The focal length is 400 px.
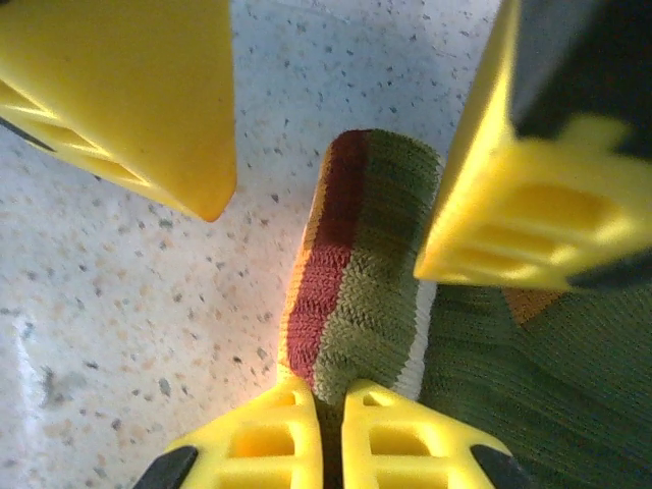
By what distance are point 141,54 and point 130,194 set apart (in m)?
0.068

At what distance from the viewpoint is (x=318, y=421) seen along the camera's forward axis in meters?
0.069

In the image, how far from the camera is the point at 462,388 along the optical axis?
0.109 metres

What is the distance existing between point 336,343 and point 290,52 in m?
0.119

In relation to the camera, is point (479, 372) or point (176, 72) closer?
point (176, 72)

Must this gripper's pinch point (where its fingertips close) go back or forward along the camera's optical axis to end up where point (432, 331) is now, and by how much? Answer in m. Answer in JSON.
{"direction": "forward", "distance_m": 0.019}

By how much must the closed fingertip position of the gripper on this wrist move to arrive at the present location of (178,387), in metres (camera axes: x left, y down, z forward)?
(0.042, 0.003, 0.015)

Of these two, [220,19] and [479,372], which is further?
[479,372]

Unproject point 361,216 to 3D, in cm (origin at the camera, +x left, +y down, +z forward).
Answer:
(-0.8, -0.8, 9.7)

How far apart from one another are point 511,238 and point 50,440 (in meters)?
0.115

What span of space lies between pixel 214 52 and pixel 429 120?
0.100m

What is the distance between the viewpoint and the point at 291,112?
0.474 ft

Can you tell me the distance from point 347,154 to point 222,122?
1.30 inches

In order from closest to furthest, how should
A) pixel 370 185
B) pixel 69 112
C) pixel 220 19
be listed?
pixel 69 112, pixel 220 19, pixel 370 185

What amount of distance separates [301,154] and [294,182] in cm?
1.2

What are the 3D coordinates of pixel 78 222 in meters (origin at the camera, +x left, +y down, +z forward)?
(0.073, -0.008, 0.116)

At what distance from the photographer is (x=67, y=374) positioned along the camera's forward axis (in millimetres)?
103

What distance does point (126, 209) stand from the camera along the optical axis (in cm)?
12.0

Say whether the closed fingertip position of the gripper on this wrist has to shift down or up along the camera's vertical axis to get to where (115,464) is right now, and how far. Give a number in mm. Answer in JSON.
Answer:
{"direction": "down", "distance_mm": 20}

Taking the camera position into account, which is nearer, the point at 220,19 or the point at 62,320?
the point at 220,19

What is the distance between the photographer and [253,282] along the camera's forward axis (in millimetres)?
122

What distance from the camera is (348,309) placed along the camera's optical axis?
0.087 m

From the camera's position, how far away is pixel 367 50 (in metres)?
0.162

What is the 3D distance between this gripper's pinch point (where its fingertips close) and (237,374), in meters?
0.033

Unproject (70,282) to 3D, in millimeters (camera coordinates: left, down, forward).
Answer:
(72, 9, 110)

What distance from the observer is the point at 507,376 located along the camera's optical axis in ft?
0.377

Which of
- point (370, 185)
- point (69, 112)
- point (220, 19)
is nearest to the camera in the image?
point (69, 112)
